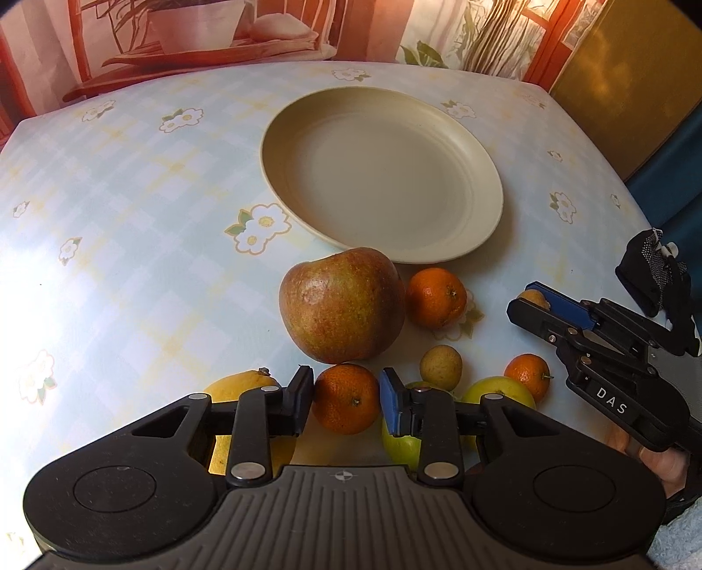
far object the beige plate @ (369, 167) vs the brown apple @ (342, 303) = beige plate
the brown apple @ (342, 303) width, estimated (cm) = 6.1
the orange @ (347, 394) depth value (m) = 0.147
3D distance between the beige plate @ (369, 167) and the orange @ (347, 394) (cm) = 18.7
